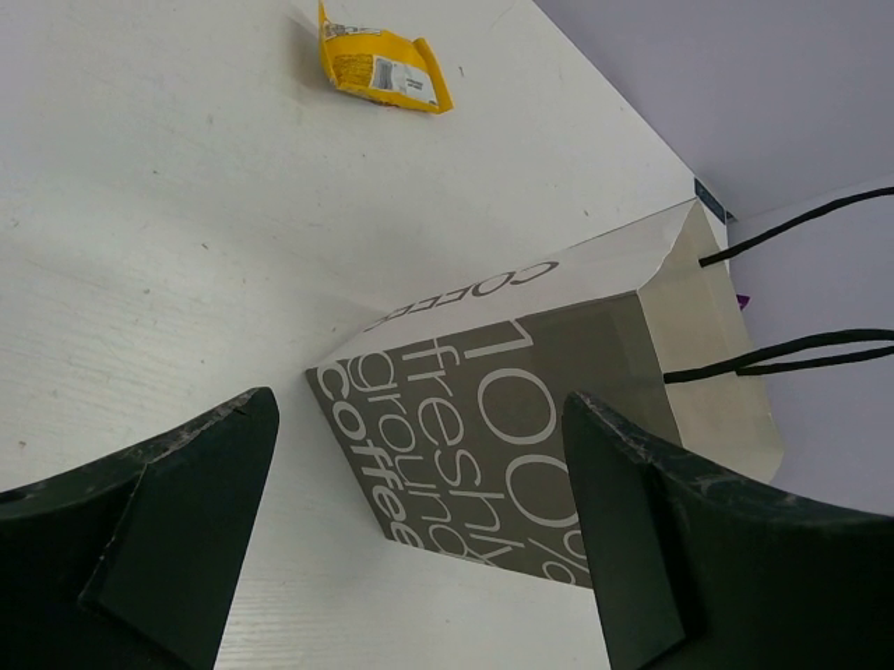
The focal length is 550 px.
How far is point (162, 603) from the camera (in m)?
0.090
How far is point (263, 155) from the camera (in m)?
0.351
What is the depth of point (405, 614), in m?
0.364
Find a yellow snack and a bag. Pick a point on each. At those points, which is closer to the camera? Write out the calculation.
Yellow snack: pixel (377, 66), depth: about 38.7 cm
Bag: pixel (442, 398), depth: about 26.7 cm
Comparison: 26.7 < 38.7
Closer: bag
